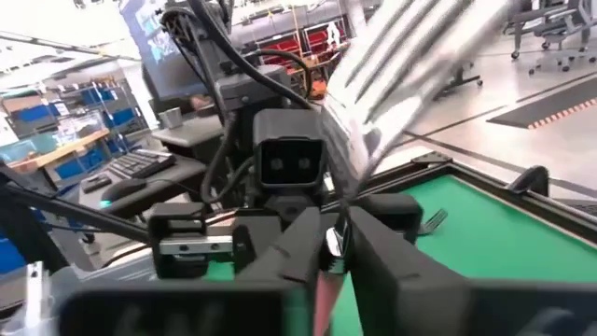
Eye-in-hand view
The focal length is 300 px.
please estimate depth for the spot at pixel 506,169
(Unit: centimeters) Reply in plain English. The z-distance from the camera to the spot at pixel 506,169 is 207.2 centimeters.
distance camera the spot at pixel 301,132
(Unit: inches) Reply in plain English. The camera is separated from the spot at pixel 301,132 by 8.0 inches.
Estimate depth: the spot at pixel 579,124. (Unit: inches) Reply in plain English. In camera coordinates, the spot at pixel 579,124 has a depth of 92.4 inches.
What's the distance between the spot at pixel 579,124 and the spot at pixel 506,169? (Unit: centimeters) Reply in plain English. The segment joining the spot at pixel 579,124 and the spot at pixel 506,169 has a length of 88.0 centimeters.
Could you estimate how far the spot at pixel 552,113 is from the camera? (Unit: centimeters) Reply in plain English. The z-distance from the camera to the spot at pixel 552,113 is 264.9 centimeters.
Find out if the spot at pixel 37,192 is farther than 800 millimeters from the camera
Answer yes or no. no
